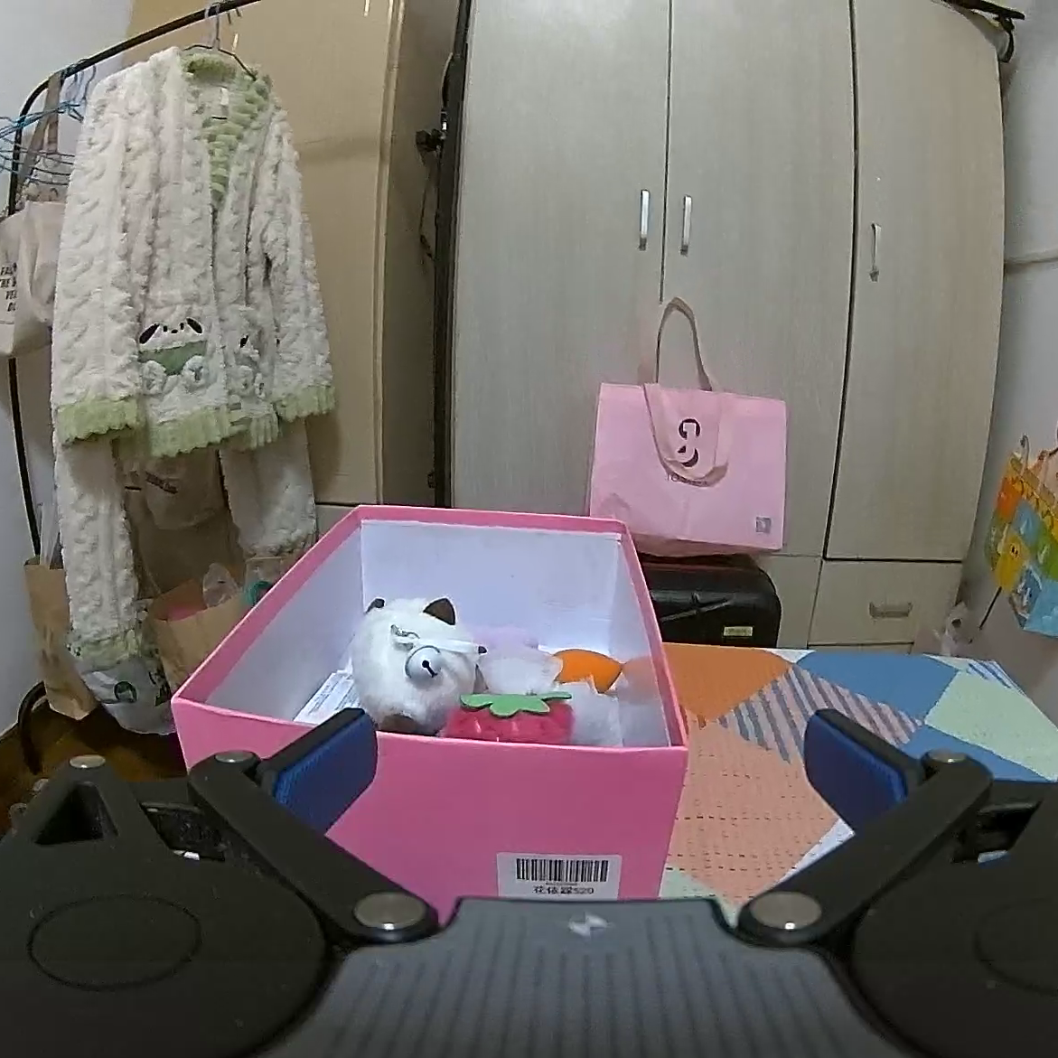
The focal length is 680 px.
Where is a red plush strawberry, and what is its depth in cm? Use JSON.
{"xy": [542, 719], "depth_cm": 33.1}
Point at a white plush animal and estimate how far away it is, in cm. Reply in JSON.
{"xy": [412, 662], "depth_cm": 34.2}
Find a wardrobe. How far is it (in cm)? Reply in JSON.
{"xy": [783, 164], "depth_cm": 100.8}
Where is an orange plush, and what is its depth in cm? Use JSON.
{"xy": [603, 670], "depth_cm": 44.2}
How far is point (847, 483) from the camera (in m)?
1.205
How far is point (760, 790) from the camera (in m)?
0.379
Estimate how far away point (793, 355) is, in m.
1.123
